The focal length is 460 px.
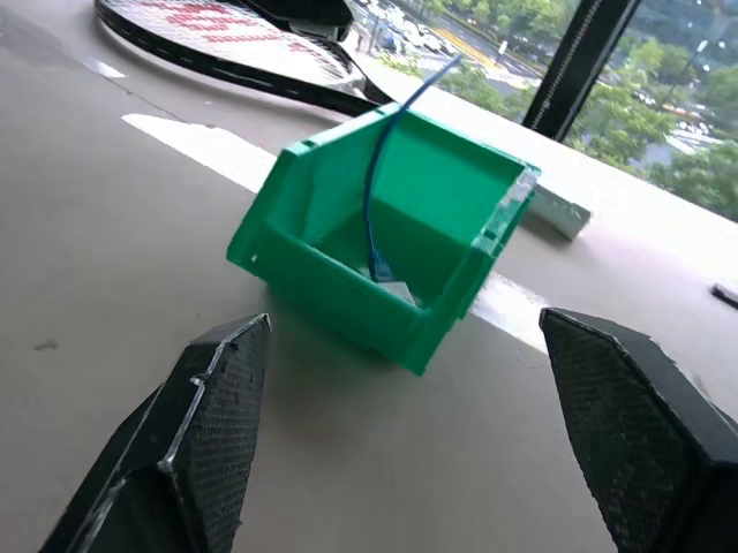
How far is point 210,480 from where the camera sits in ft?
0.22

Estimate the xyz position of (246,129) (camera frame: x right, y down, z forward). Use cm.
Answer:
(-10.7, -13.6, 41.7)

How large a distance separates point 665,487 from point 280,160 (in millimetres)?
210

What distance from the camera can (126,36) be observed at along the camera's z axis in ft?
1.54

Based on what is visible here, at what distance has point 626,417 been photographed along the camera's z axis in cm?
7.0

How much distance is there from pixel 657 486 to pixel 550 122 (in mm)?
934

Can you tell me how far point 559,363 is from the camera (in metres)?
0.10

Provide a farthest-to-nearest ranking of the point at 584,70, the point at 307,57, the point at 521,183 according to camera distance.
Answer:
the point at 584,70 > the point at 307,57 > the point at 521,183

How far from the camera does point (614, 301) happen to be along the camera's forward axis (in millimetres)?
359

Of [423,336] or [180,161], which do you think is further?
[180,161]

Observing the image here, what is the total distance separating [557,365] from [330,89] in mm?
438

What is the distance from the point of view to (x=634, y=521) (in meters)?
0.07

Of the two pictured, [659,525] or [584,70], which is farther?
[584,70]

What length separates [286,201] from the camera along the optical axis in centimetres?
24.3

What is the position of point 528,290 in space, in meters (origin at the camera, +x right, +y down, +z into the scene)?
(0.124, 0.010, 0.340)

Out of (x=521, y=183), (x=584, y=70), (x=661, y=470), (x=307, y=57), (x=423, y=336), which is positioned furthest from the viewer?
(x=584, y=70)

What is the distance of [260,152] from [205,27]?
0.29 metres

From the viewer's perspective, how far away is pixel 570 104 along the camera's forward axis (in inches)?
33.90

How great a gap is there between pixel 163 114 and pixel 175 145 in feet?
0.18

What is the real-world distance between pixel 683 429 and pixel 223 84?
51.8cm

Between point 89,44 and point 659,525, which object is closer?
point 659,525

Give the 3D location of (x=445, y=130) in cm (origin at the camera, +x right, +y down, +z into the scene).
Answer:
(5.9, -10.4, 32.2)

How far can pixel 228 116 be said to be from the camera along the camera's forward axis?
1.404ft
